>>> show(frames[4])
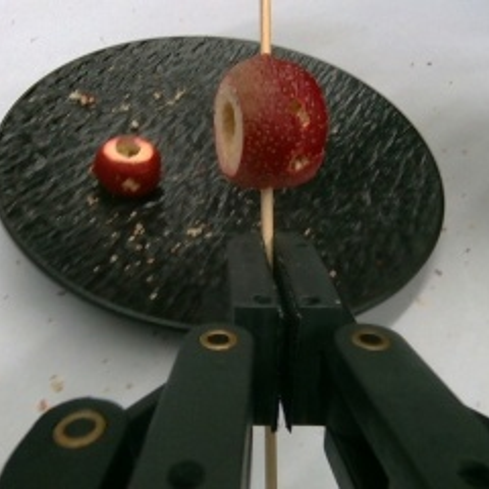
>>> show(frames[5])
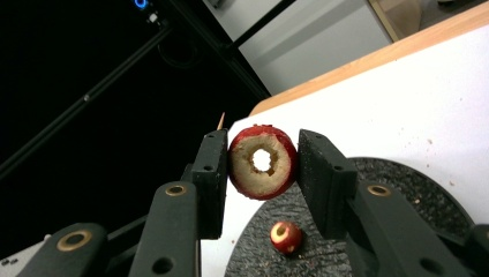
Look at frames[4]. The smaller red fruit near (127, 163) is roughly 28 mm across.
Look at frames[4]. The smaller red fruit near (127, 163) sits 187 mm from the camera.
